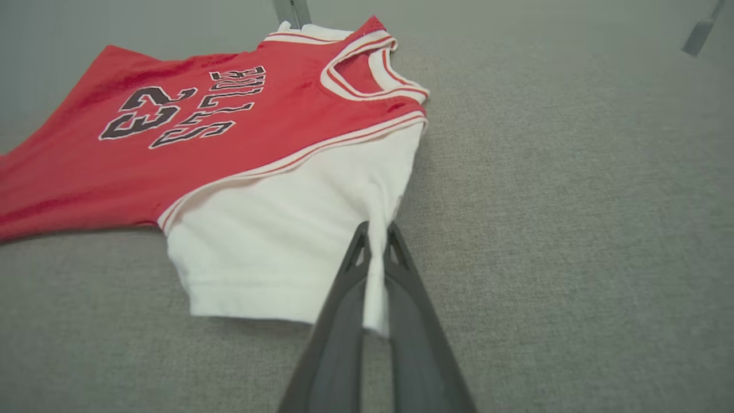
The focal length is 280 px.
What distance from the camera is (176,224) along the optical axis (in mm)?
154

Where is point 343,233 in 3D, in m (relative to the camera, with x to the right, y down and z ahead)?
(-0.011, 0.014, 0.136)

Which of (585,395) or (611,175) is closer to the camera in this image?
(585,395)

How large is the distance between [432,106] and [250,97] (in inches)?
5.91

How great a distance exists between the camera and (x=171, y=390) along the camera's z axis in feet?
0.416

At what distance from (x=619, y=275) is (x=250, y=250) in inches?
6.95

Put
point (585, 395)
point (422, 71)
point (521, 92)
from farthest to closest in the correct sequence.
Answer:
point (422, 71)
point (521, 92)
point (585, 395)

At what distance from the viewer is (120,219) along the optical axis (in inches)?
7.02

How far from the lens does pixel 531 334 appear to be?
11.8cm

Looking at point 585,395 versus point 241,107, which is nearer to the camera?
point 585,395

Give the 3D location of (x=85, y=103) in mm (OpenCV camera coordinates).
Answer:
(-260, -95, 251)

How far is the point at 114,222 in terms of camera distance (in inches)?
7.06

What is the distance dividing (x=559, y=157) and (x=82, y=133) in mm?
366

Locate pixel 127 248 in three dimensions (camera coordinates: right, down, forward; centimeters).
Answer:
(-15.1, 2.7, 17.5)

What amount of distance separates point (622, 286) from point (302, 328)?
0.483ft

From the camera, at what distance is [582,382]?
107 mm

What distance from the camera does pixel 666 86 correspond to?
8.40 inches

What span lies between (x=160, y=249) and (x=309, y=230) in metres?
0.102

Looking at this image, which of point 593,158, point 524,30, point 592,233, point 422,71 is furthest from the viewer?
point 524,30

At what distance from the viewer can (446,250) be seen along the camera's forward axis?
0.475 ft

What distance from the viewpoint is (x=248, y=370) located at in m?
0.127

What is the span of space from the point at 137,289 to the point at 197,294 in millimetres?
54

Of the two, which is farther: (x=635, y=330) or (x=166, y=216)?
(x=166, y=216)
